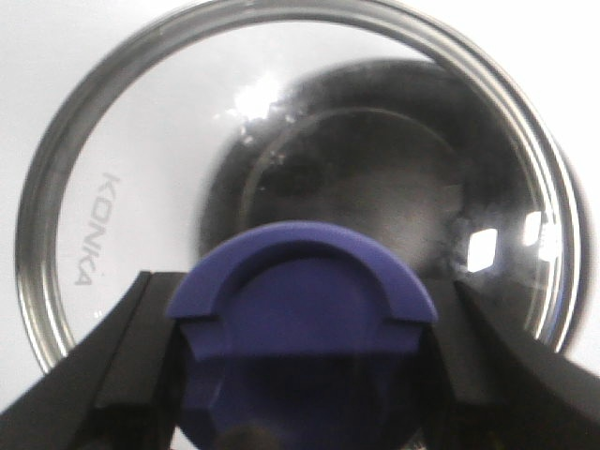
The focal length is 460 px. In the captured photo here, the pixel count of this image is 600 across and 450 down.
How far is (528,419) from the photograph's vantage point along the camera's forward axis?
7.6 centimetres

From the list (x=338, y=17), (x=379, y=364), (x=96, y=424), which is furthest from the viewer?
(x=338, y=17)

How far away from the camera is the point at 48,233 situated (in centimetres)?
17.5

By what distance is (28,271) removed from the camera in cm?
17.2

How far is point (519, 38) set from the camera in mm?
278

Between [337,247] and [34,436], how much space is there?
0.186ft

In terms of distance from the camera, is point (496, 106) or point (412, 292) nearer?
point (412, 292)

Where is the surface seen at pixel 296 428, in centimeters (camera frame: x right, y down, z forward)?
(-0.1, 4.5, 9.4)

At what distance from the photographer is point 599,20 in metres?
0.278

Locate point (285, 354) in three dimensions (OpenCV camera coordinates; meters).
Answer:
(-0.003, 0.031, 0.095)

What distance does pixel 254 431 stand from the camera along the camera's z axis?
0.250 ft

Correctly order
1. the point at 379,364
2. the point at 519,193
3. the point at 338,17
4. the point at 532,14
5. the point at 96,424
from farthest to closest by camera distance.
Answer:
1. the point at 532,14
2. the point at 519,193
3. the point at 338,17
4. the point at 379,364
5. the point at 96,424

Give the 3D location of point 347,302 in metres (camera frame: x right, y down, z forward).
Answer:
(0.010, 0.020, 0.095)

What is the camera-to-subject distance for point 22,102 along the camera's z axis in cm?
28.4

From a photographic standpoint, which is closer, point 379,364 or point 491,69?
point 379,364

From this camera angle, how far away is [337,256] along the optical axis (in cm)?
9.4

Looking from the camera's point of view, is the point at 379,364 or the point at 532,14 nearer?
the point at 379,364

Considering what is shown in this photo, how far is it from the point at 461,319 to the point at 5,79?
0.301m

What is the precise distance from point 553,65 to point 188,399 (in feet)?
0.940

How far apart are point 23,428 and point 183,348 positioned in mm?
32

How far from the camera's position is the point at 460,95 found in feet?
0.679

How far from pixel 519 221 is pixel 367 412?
14.5cm
